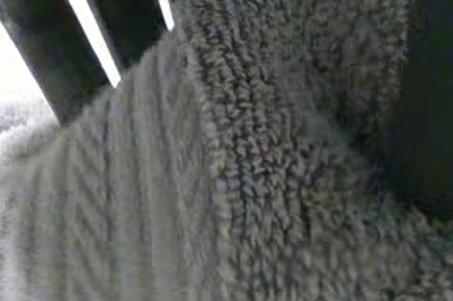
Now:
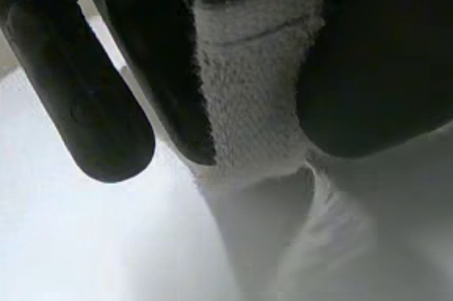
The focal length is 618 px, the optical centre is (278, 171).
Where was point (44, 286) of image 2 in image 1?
out of view
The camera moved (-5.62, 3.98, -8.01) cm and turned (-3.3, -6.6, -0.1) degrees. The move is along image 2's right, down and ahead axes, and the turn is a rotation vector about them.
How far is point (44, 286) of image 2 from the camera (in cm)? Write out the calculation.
Match in image 1: out of view, so can't triangulate
Depth by eye ≈ 31.2 cm
